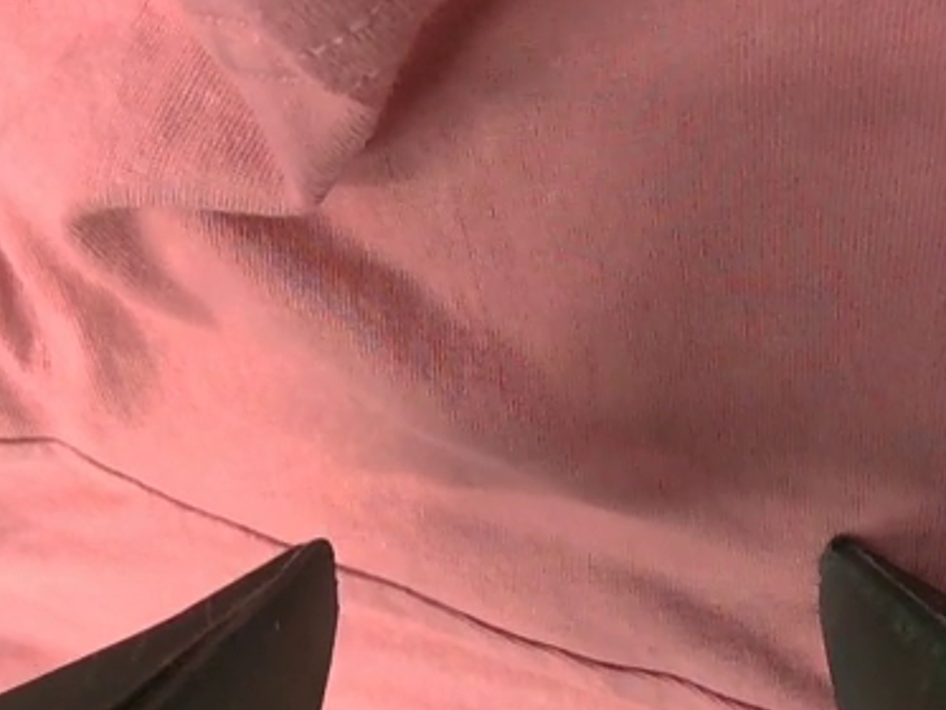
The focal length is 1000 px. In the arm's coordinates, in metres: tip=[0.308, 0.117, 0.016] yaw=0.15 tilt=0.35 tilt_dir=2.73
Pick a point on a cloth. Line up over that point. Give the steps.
Cloth: at (564, 216)
Where the gripper would land: (592, 535)
Gap right in the image ≈ -0.004 m
Gap up in the image ≈ 0.053 m
Image right, in the arm's axes = (cos(yaw), sin(yaw)) = (cos(0.15), sin(0.15)) = (0.989, 0.149)
Image up, in the arm's axes = (-sin(yaw), cos(yaw)) = (-0.149, 0.989)
Move = gap right × image right + gap up × image up = -0.004 × (0.989, 0.149) + 0.053 × (-0.149, 0.989) = (-0.012, 0.052) m
Target = tip + move = (0.308, 0.117) + (-0.012, 0.052) = (0.296, 0.169) m
Length of the move = √((-0.012)² + 0.052²) = 0.053 m
Already lined up (within 0.02 m)? 0.053 ≥ 0.02, so no
